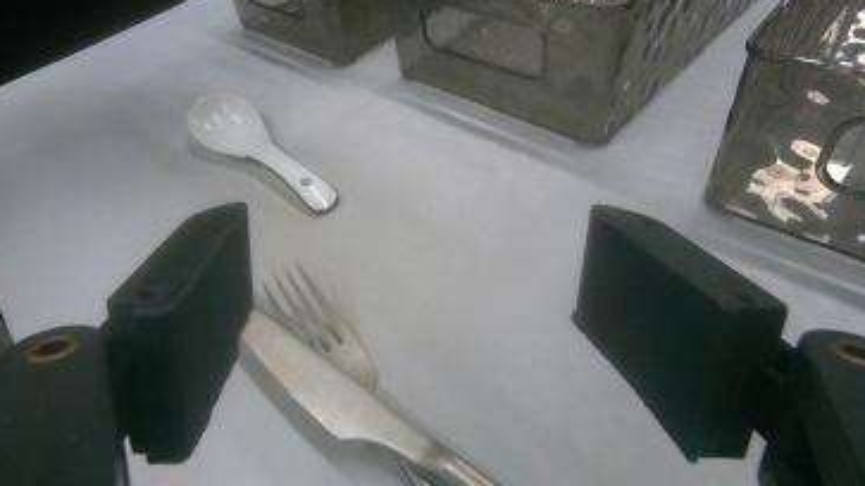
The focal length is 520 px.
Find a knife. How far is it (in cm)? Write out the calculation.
Position in the image: (339, 403)
Opposite edges: (344, 439), (375, 397)
Span in pixels = √((375 - 344)² + (439 - 397)²) = 52 px
Real span ≈ 1.8 cm
Distance from the camera = focal length × real span / span in pixels = 520 × 1.8 / 52 = 18.0 cm
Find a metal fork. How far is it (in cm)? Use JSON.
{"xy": [315, 322], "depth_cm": 22.5}
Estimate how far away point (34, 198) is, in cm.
33.6
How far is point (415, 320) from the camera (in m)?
0.22
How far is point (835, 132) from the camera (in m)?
0.17
